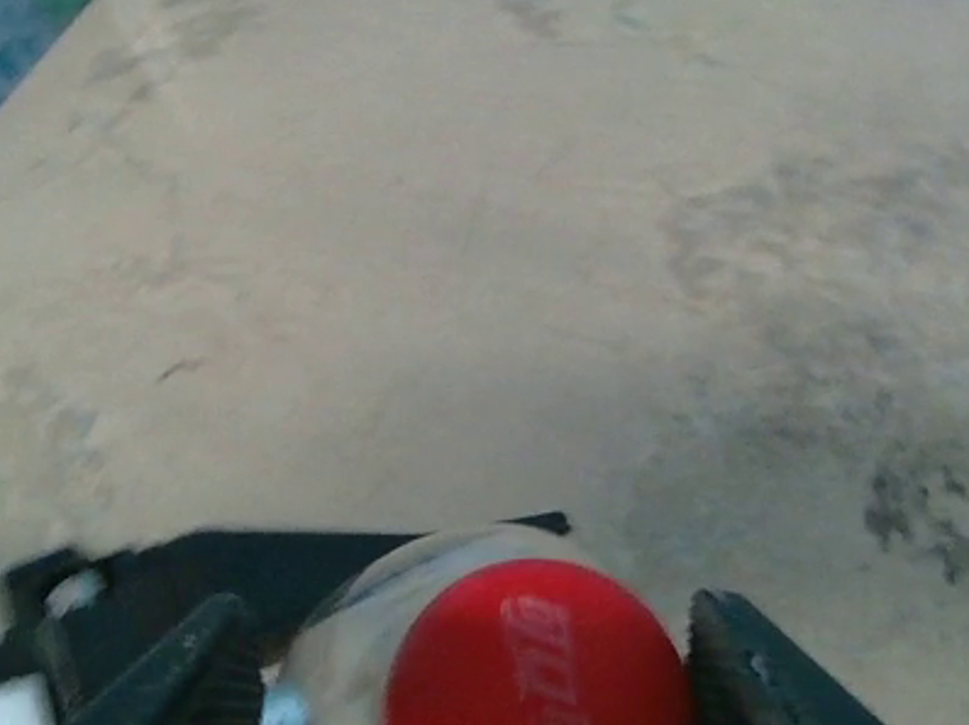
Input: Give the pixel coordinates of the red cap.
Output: (538, 723)
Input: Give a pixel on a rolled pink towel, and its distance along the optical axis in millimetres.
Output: This image doesn't seem to have a rolled pink towel in it.
